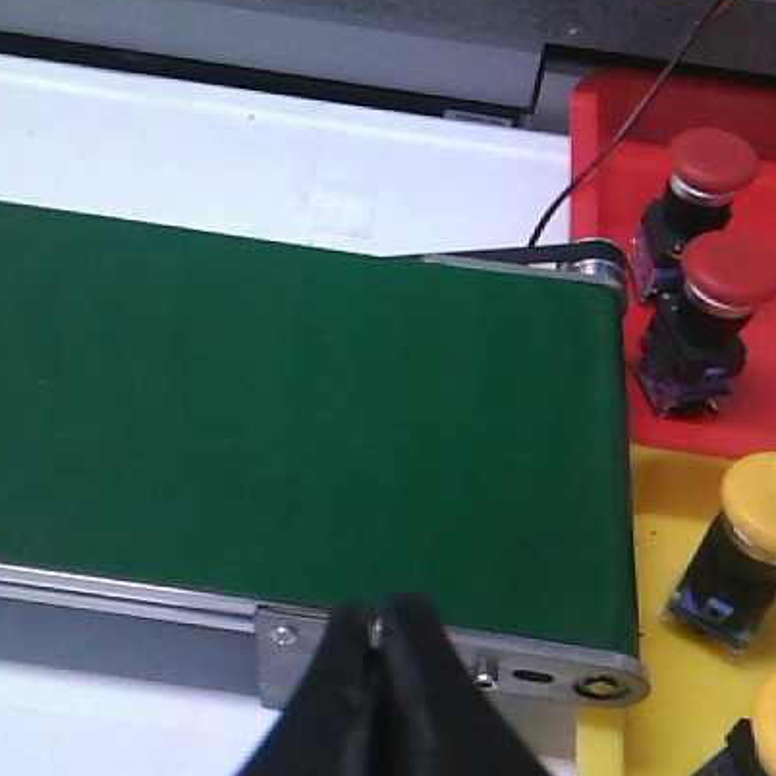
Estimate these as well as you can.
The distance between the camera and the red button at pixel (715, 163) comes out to thirty-nine centimetres.
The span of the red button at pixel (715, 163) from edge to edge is three centimetres.
